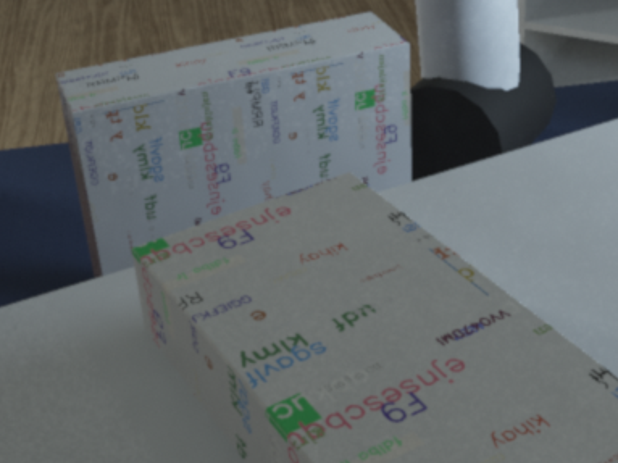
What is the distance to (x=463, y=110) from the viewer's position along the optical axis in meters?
0.861

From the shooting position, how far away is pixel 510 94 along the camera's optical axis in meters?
0.883

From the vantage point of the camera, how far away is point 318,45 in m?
0.642

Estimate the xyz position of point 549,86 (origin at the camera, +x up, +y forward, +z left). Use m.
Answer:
(0.125, 0.930, -0.208)

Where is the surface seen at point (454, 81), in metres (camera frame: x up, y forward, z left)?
(0.121, 0.870, -0.117)

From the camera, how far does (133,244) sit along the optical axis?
25.26 inches

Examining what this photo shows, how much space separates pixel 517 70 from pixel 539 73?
45mm

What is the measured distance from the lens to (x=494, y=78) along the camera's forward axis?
87.1 centimetres

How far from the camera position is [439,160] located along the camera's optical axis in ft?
2.949

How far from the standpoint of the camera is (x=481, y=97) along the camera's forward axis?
860 mm

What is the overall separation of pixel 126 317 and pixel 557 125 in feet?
2.556

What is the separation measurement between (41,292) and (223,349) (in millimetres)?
614

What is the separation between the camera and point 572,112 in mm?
1131

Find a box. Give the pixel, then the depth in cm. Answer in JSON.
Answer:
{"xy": [409, 396], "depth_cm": 31.3}
